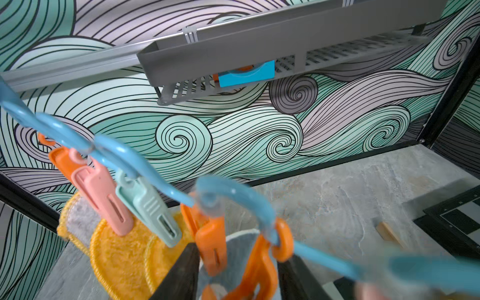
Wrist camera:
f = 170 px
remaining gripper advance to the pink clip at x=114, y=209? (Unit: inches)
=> about 0.8 inches
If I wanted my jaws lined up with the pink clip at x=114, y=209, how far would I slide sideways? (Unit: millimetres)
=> 82 millimetres left
